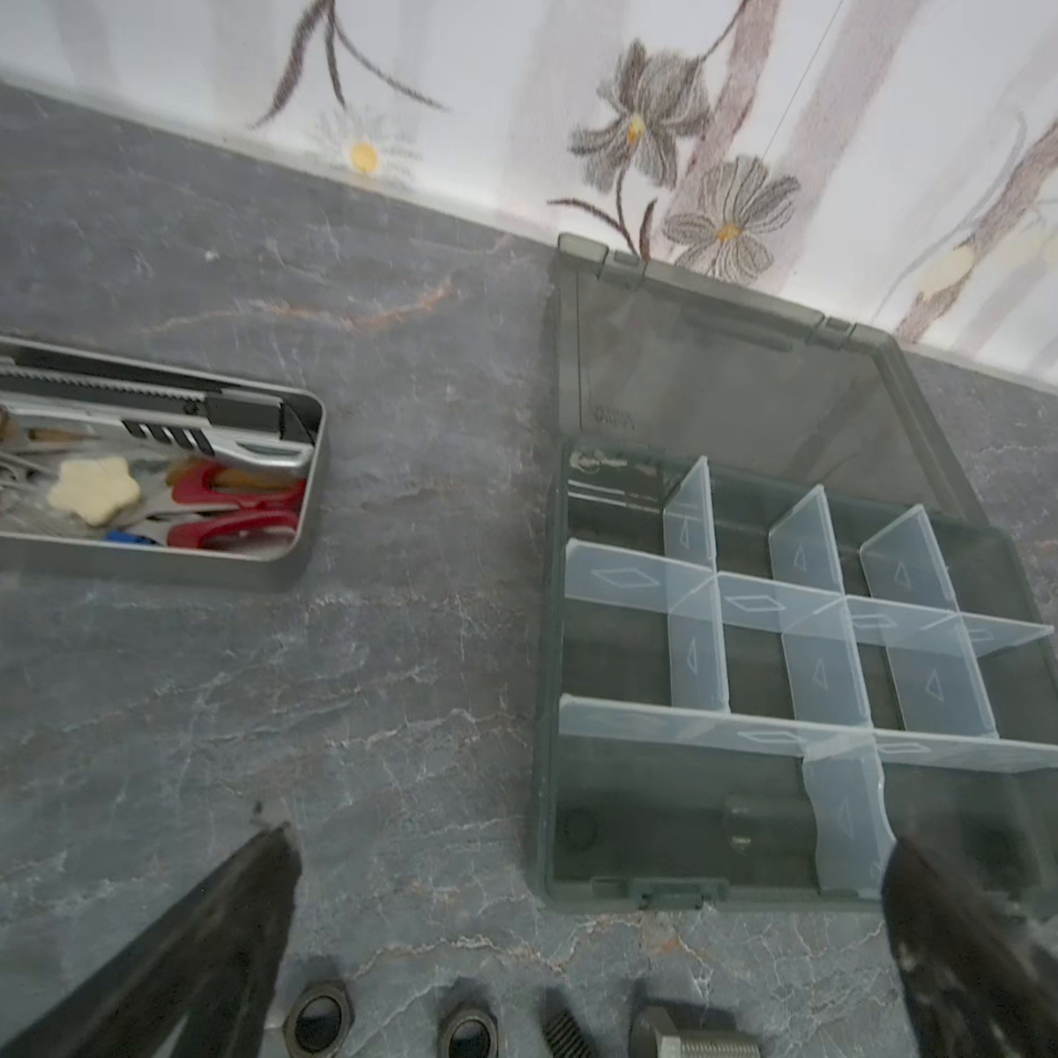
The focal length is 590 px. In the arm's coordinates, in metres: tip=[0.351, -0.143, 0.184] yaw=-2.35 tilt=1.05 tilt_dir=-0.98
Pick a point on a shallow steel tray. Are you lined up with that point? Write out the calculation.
Shallow steel tray: at (24, 558)
Where the gripper would land, going straight down: (437, 885)
Offset right in the image ~ -0.178 m
Offset up in the image ~ 0.104 m
Image right, in the arm's axes = (cos(yaw), sin(yaw)) = (cos(-2.35), sin(-2.35)) = (-0.703, -0.711)
Image up, in the arm's axes = (-sin(yaw), cos(yaw)) = (0.711, -0.703)
Move = offset right * image right + offset up * image up = -0.178 * (-0.703, -0.711) + 0.104 * (0.711, -0.703) = (0.199, 0.053) m
Target = tip + move = (0.351, -0.143) + (0.199, 0.053) = (0.550, -0.090) m
Length of the move = sqrt(0.199**2 + 0.053**2) = 0.206 m
Lined up (within 0.02 m)? 0.206 >= 0.02, so no
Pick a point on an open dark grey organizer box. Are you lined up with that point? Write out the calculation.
Open dark grey organizer box: at (552, 694)
Where the gripper would land, going straight down: (437, 885)
Offset right in the image ~ 0.031 m
Offset up in the image ~ 0.061 m
Image right, in the arm's axes = (cos(yaw), sin(yaw)) = (cos(-2.35), sin(-2.35)) = (-0.703, -0.711)
Image up, in the arm's axes = (-sin(yaw), cos(yaw)) = (0.711, -0.703)
Move = offset right * image right + offset up * image up = 0.031 * (-0.703, -0.711) + 0.061 * (0.711, -0.703) = (0.022, -0.065) m
Target = tip + move = (0.351, -0.143) + (0.022, -0.065) = (0.373, -0.208) m
Length of the move = sqrt(0.022**2 + (-0.065)**2) = 0.069 m
Lined up (within 0.02 m)? 0.069 >= 0.02, so no
